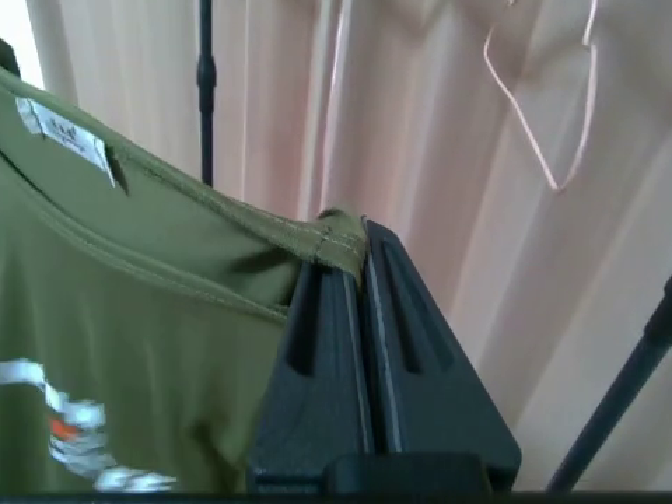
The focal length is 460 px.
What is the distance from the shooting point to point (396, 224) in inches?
30.41

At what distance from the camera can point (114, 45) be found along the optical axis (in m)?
1.00

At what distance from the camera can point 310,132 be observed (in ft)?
2.60

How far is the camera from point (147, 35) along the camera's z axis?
91.4 centimetres

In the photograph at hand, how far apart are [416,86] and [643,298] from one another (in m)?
0.41

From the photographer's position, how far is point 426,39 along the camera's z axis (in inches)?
23.95

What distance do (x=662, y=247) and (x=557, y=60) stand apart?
0.26 m

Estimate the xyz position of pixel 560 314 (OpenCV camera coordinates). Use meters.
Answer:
(0.329, 0.092, 0.679)

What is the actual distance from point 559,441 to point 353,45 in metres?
0.72

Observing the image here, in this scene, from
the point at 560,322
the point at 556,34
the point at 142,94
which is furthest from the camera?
the point at 142,94

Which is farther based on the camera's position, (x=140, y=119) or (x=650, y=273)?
(x=140, y=119)

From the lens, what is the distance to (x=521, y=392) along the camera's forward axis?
2.562 ft

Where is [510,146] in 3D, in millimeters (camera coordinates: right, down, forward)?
(231, -140, 614)

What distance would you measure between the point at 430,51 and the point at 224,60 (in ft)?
1.32

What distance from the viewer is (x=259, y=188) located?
901 millimetres

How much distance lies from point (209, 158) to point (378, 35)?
396mm

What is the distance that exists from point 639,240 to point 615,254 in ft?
0.11

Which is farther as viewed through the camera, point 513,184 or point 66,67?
point 66,67

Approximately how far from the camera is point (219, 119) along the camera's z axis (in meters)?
0.91

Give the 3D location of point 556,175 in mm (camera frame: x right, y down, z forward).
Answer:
(284, -98, 598)

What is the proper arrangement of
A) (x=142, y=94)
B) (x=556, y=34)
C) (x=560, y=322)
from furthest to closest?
(x=142, y=94) → (x=560, y=322) → (x=556, y=34)

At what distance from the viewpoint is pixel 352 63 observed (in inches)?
26.01

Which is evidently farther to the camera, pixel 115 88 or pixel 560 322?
pixel 115 88
